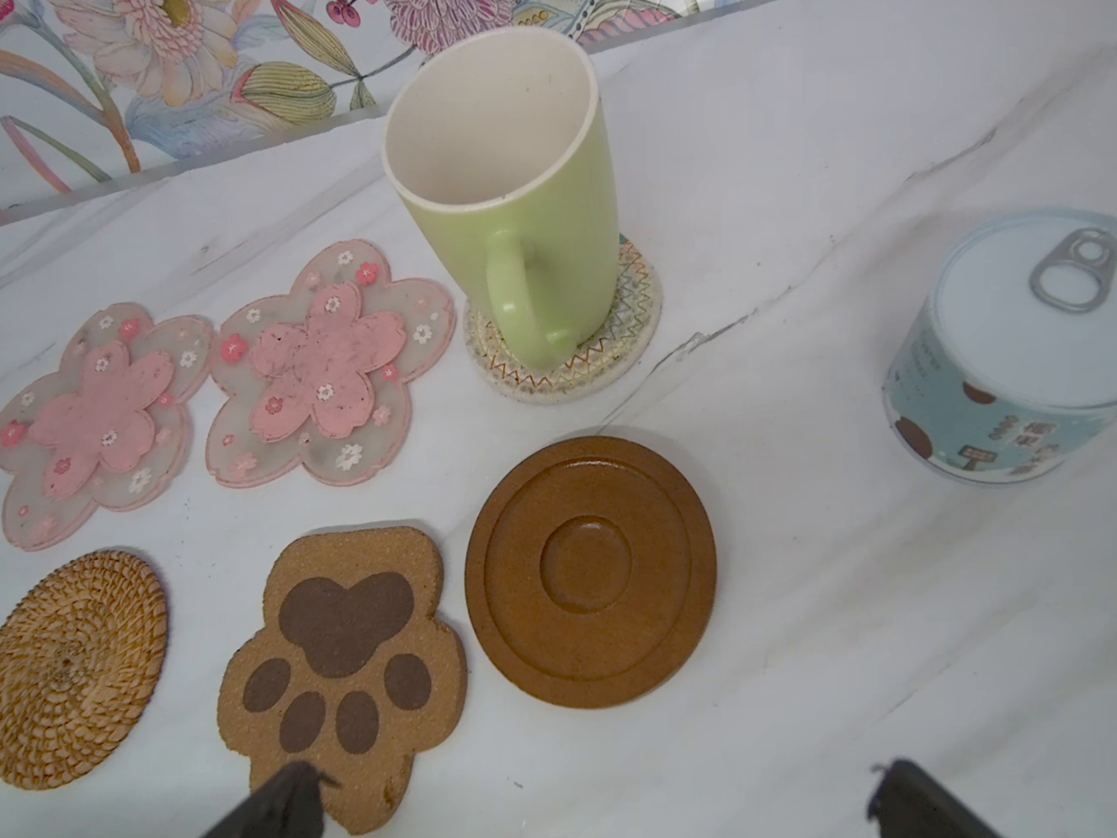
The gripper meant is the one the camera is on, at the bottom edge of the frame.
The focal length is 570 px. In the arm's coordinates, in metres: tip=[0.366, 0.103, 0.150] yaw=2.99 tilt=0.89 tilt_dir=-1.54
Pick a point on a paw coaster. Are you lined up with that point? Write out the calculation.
Paw coaster: pixel (347, 682)
Spot straight below the gripper: (663, 757)
Offset right in the picture ≈ -0.137 m
Offset up in the picture ≈ 0.028 m
Picture right, in the arm's axes = (cos(yaw), sin(yaw)) = (cos(2.99), sin(2.99)) = (-0.989, 0.151)
Picture up, in the arm's axes = (-sin(yaw), cos(yaw)) = (-0.151, -0.989)
Move = offset right × picture right + offset up × picture up = -0.137 × (-0.989, 0.151) + 0.028 × (-0.151, -0.989) = (0.131, -0.048) m
New position = tip + move = (0.366, 0.103) + (0.131, -0.048) = (0.497, 0.055) m
Length of the move = √(0.131² + (-0.048)²) = 0.140 m
Lined up (within 0.02 m)? 0.140 ≥ 0.02, so no
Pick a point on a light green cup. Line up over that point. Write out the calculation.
Light green cup: pixel (521, 205)
Spot straight below the gripper: (663, 757)
Offset right in the picture ≈ -0.028 m
Offset up in the picture ≈ 0.159 m
Picture right, in the arm's axes = (cos(yaw), sin(yaw)) = (cos(2.99), sin(2.99)) = (-0.989, 0.151)
Picture up, in the arm's axes = (-sin(yaw), cos(yaw)) = (-0.151, -0.989)
Move = offset right × picture right + offset up × picture up = -0.028 × (-0.989, 0.151) + 0.159 × (-0.151, -0.989) = (0.004, -0.161) m
New position = tip + move = (0.366, 0.103) + (0.004, -0.161) = (0.370, -0.058) m
Length of the move = √(0.004² + (-0.161)²) = 0.161 m
Lined up before the move (within 0.02 m)? 0.161 ≥ 0.02, so no
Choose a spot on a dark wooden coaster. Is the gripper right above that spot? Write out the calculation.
Dark wooden coaster: pixel (593, 538)
Spot straight below the gripper: (663, 757)
Offset right in the picture ≈ -0.026 m
Offset up in the picture ≈ 0.081 m
Picture right, in the arm's axes = (cos(yaw), sin(yaw)) = (cos(2.99), sin(2.99)) = (-0.989, 0.151)
Picture up, in the arm's axes = (-sin(yaw), cos(yaw)) = (-0.151, -0.989)
Move = offset right × picture right + offset up × picture up = -0.026 × (-0.989, 0.151) + 0.081 × (-0.151, -0.989) = (0.013, -0.084) m
New position = tip + move = (0.366, 0.103) + (0.013, -0.084) = (0.379, 0.019) m
Length of the move = √(0.013² + (-0.084)²) = 0.085 m
Lined up (within 0.02 m)? 0.085 ≥ 0.02, so no
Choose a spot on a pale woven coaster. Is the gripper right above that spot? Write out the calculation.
Pale woven coaster: pixel (77, 654)
Spot straight below the gripper: (663, 757)
Offset right in the picture ≈ -0.293 m
Offset up in the picture ≈ 0.042 m
Picture right, in the arm's axes = (cos(yaw), sin(yaw)) = (cos(2.99), sin(2.99)) = (-0.989, 0.151)
Picture up, in the arm's axes = (-sin(yaw), cos(yaw)) = (-0.151, -0.989)
Move = offset right × picture right + offset up × picture up = -0.293 × (-0.989, 0.151) + 0.042 × (-0.151, -0.989) = (0.283, -0.086) m
New position = tip + move = (0.366, 0.103) + (0.283, -0.086) = (0.649, 0.017) m
Length of the move = √(0.283² + (-0.086)²) = 0.296 m
Lined up (within 0.02 m)? 0.296 ≥ 0.02, so no
